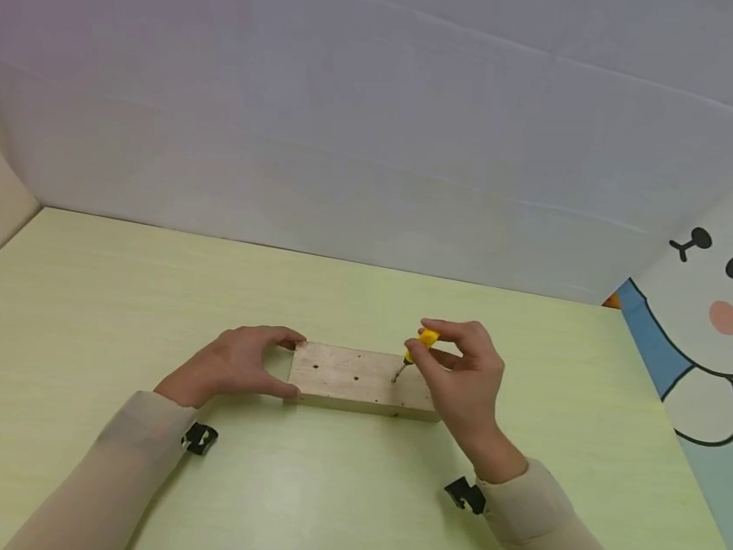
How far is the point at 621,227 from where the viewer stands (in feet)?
2.072

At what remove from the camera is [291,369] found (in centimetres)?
50.2

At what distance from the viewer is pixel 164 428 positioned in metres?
0.373

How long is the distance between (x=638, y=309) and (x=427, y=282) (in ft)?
1.201

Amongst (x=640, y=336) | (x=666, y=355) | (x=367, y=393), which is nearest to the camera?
(x=367, y=393)

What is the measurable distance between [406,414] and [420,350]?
0.157m

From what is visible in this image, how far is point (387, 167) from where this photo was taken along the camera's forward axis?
55.9 centimetres

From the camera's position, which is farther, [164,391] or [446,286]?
[446,286]

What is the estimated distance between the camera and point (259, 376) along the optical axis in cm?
44.2

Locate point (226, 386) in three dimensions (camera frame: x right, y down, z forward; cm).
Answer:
(-14.4, 12.8, 42.8)

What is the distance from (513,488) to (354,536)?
181 mm

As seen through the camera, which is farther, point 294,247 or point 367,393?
point 294,247

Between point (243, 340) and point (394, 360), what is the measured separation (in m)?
0.195

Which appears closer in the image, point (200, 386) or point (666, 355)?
point (200, 386)

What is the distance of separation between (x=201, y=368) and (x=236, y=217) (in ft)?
0.939

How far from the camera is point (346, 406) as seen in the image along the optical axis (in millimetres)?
502

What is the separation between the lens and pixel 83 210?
65.0cm

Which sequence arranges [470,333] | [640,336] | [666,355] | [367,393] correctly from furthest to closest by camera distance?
[640,336] → [666,355] → [367,393] → [470,333]

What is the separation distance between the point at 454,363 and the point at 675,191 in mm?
432

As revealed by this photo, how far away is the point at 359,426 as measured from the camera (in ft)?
1.658

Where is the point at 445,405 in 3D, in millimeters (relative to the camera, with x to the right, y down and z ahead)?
(73, 133, 377)

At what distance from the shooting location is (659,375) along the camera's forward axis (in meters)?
0.628

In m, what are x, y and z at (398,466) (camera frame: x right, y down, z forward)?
(0.037, 0.249, 0.479)
